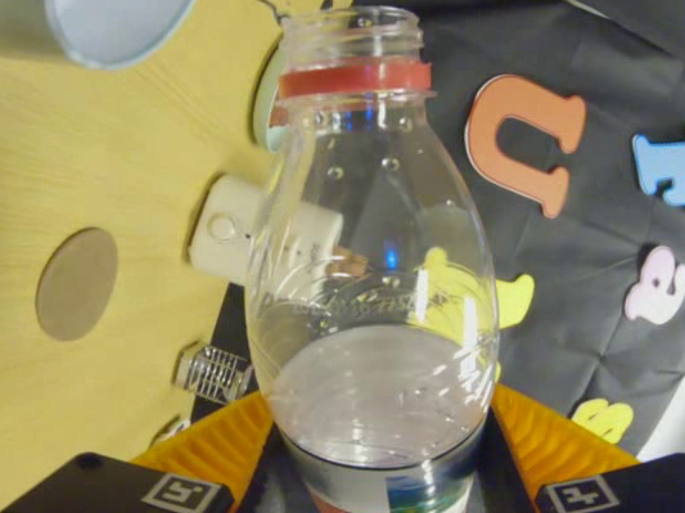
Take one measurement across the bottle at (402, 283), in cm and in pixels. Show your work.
Real span ≈ 5.9 cm
Endpoints: (246, 290), (494, 279)
Apparent span = √((494 - 246)² + (290 - 279)²) = 248 px
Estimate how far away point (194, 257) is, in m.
0.467
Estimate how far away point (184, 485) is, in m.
0.067
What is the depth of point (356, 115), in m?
0.088
